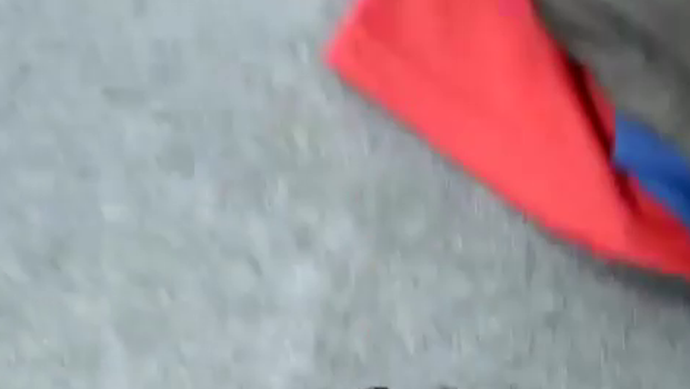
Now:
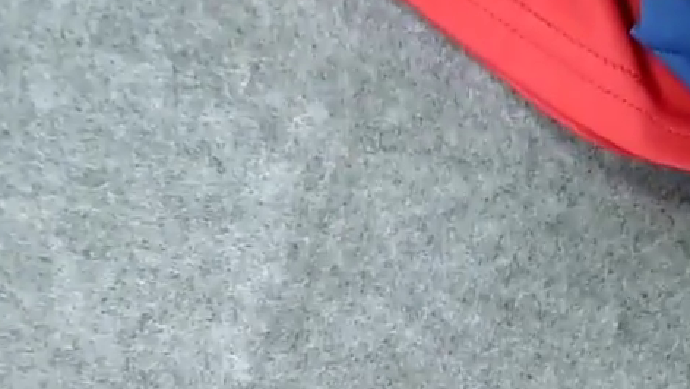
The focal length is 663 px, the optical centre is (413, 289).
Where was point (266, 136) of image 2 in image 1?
[300, 244]
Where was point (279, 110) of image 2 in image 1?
[313, 222]
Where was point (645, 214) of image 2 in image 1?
[633, 309]
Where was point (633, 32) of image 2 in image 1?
[611, 159]
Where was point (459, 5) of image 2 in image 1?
[466, 136]
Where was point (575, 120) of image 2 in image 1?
[566, 229]
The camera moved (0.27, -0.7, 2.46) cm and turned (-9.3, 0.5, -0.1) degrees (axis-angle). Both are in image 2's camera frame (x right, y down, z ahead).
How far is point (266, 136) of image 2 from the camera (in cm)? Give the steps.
Match in image 1: (300, 244)
Lens distortion: small
Corrected for the turn = (300, 244) rotated by (9.3, -0.5, 0.1) degrees = (291, 133)
Shift in x = 291 - 266 = 25 px
Pixels from centre = 291 - 413 = -122 px
Depth = (focal length * move right - pixels from centre * move ahead) / shift = (663 * 0.27 - (-122) * 2.46) / 25 = (179.01 - (-300.12)) / 25 = 479.13 / 25 = 19.2 cm
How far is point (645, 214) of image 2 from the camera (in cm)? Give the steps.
Match in image 1: (633, 309)
Lens distortion: small
Corrected for the turn = (633, 309) rotated by (9.3, -0.5, 0.1) degrees = (628, 201)
Shift in x = 628 - 645 = -17 px
Pixels from centre = 628 - 413 = 215 px
Depth = (focal length * move right - pixels from centre * move ahead) / shift = (663 * 0.27 - 215 * 2.46) / (-17) = (179.01 - 528.9) / (-17) = -349.89 / (-17) = 20.6 cm
